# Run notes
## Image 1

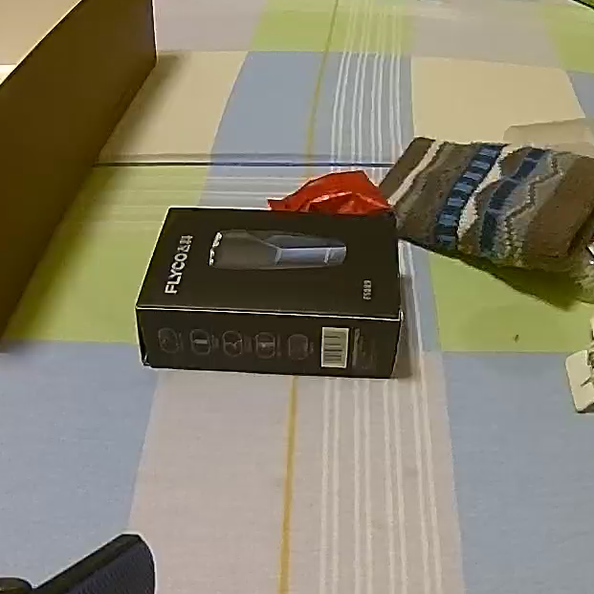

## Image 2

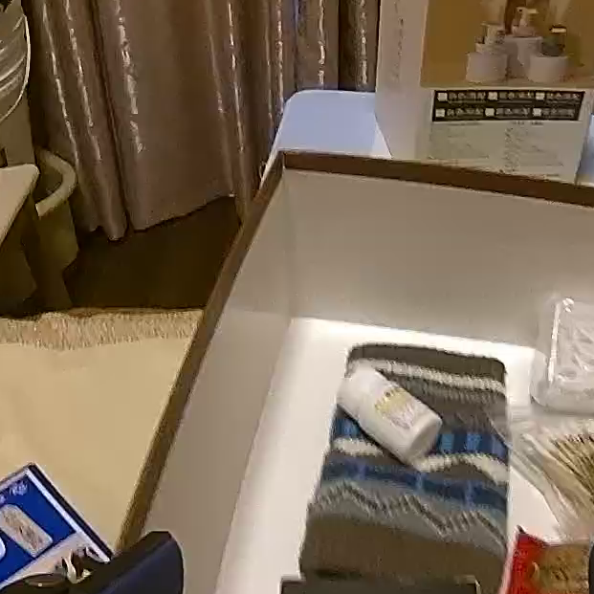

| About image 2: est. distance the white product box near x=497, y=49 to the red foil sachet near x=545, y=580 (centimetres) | 32 |
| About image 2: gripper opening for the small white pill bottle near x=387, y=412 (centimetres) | 3 |
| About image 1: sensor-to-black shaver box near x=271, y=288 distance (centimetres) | 33 |
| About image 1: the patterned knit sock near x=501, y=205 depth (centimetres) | 40 |
